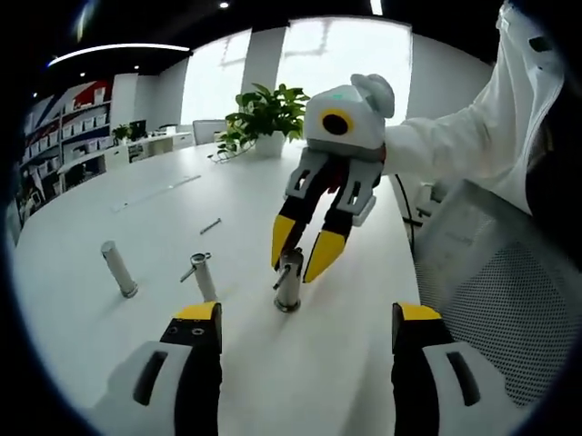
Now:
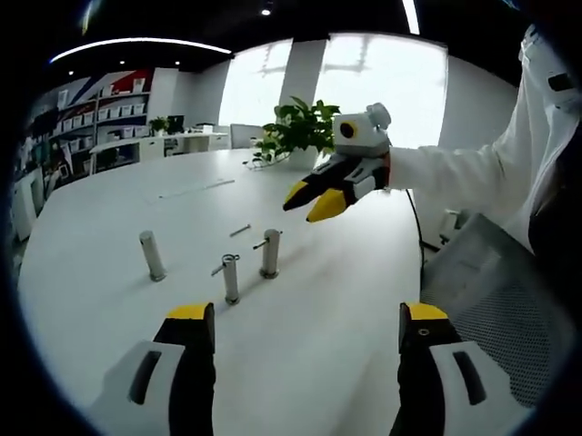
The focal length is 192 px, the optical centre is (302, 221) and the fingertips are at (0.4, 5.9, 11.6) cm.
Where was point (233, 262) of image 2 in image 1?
[203, 261]
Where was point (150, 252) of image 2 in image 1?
[115, 266]
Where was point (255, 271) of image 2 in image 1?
[231, 269]
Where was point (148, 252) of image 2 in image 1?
[113, 266]
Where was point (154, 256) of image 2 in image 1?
[120, 270]
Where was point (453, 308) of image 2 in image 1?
[449, 284]
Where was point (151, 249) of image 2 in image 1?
[115, 262]
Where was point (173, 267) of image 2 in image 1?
[144, 279]
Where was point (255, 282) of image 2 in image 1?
[232, 282]
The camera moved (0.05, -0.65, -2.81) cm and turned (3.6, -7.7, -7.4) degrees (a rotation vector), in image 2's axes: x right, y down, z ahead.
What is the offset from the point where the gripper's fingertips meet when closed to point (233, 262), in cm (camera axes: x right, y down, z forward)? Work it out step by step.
Same point in image 1: (203, 261)
Lens distortion: too large to triangulate
Estimated depth ≈ 17.5 cm
Right of the camera ≈ -6.8 cm
Down from the camera ≈ 3.9 cm
Offset = (right, down, depth) - fingertips = (-6.8, 3.9, 17.5) - (0.4, 5.9, 11.6) = (-7.2, -2.0, 5.9) cm
If I closed now, would that point be between the fingertips? no
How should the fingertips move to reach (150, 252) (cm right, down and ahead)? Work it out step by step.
Same point in image 1: (115, 266)
Lens distortion: too large to triangulate
Estimated depth ≈ 17.3 cm
Right of the camera ≈ -18.1 cm
Down from the camera ≈ 3.7 cm
Offset = (right, down, depth) - fingertips = (-18.1, 3.7, 17.3) - (0.4, 5.9, 11.6) = (-18.5, -2.2, 5.7) cm
If I closed now, would that point be between the fingertips? no
